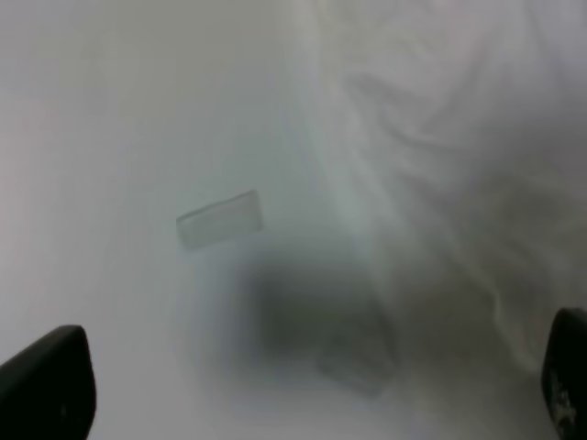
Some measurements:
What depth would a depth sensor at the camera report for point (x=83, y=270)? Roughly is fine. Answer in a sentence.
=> It's 20 cm away.
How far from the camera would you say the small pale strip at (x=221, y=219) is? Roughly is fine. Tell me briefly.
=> 21 cm or so.
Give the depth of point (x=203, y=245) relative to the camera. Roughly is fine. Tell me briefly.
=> 21 cm from the camera.
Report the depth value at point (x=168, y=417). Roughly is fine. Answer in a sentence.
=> The camera is 21 cm from point (x=168, y=417).
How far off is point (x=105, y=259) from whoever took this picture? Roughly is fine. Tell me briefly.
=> Looks like 20 cm.
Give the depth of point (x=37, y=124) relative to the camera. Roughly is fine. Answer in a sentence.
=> I'd estimate 20 cm.
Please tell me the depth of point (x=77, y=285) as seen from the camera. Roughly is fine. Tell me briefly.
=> Looks like 20 cm.
